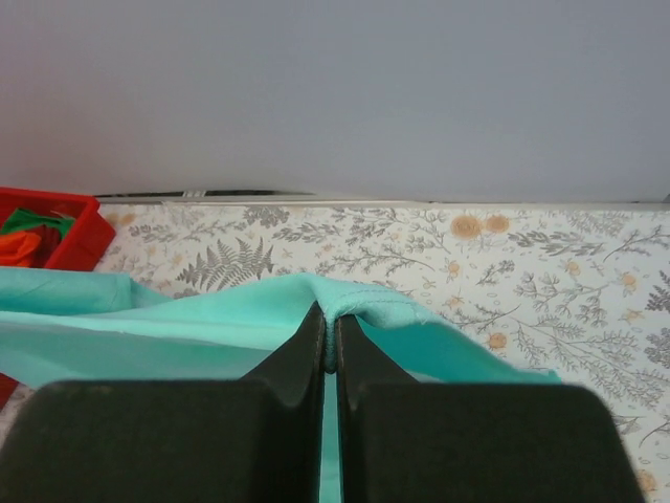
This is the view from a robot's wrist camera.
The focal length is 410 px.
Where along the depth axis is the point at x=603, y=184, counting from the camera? Around 522mm.
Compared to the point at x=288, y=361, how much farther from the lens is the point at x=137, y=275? It's 557mm deeper.
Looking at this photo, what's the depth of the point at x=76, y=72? 541mm from the camera.
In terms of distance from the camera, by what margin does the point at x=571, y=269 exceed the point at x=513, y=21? 110mm farther.
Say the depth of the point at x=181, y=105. It's about 556mm away.
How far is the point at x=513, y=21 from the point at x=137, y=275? Around 601mm, point to point.
